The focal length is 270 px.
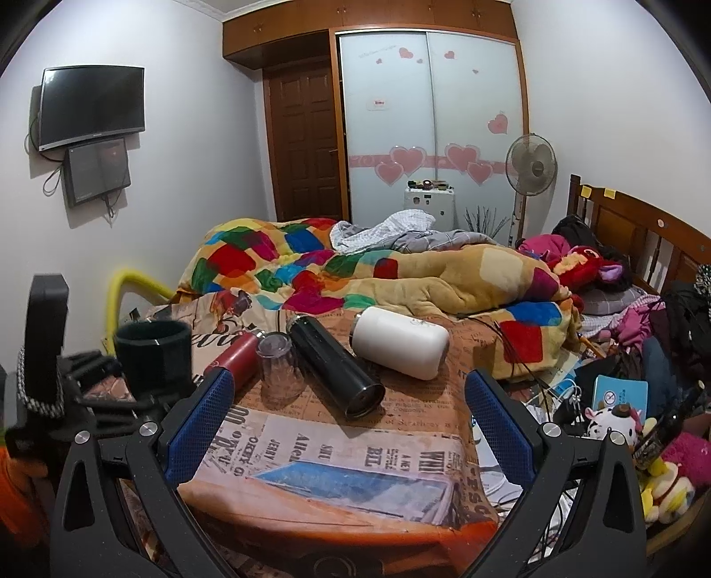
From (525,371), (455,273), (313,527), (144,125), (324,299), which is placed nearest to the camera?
(313,527)

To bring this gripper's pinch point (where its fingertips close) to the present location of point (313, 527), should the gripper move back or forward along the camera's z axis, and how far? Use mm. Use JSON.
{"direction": "forward", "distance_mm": 88}

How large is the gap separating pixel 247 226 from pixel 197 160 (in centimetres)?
117.0

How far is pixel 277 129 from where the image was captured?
8.169 ft

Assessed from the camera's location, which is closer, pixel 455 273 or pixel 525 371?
pixel 525 371

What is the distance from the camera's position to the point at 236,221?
1.130 meters

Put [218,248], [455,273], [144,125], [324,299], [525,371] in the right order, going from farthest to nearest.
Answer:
1. [144,125]
2. [218,248]
3. [324,299]
4. [455,273]
5. [525,371]

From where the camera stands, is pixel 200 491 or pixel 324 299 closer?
pixel 200 491

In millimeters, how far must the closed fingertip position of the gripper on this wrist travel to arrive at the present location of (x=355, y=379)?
213

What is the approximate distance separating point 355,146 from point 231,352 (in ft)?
6.635

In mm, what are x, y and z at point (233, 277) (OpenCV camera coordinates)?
(-362, -54, 828)

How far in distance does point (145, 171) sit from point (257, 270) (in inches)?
45.06

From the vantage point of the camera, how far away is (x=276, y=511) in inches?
9.21

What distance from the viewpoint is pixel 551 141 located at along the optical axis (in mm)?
1288

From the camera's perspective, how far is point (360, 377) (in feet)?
1.099

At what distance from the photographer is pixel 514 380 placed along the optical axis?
1.721ft

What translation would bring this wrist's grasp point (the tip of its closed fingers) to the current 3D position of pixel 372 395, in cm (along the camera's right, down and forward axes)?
(3.1, 9.2, 20.5)

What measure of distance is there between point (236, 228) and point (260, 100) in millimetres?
2280

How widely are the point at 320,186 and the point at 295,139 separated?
595 mm

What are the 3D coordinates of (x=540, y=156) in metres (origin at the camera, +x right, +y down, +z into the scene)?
(1.218, -0.866, 1.247)

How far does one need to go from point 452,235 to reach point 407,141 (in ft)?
4.630

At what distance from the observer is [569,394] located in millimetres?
493

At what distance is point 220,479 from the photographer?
0.872 feet

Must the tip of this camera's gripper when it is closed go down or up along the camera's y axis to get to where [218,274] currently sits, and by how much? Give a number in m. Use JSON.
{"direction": "up", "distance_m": 0.102}

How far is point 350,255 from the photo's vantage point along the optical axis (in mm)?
969

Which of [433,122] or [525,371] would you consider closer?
[525,371]

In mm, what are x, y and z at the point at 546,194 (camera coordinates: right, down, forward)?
(1450, -722, 1509)
